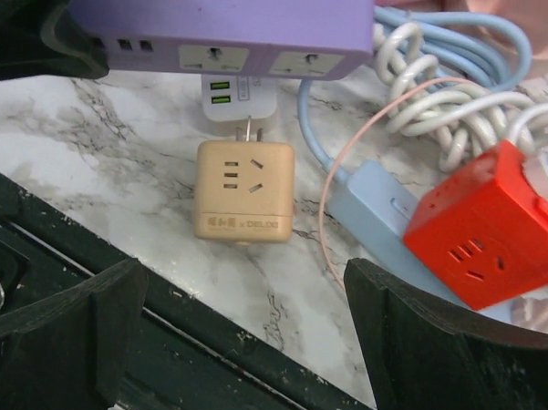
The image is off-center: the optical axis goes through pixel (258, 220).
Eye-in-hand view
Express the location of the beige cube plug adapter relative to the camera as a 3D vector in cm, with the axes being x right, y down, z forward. (-0.8, -2.0, 20.1)
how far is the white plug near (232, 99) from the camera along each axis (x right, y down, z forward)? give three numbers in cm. (-1.7, -7.9, 23.2)
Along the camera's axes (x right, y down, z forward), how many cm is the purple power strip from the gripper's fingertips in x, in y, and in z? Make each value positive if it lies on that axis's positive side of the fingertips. (3.4, -10.4, 1.7)
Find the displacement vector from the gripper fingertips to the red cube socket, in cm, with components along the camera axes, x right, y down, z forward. (11.1, -1.5, 2.1)
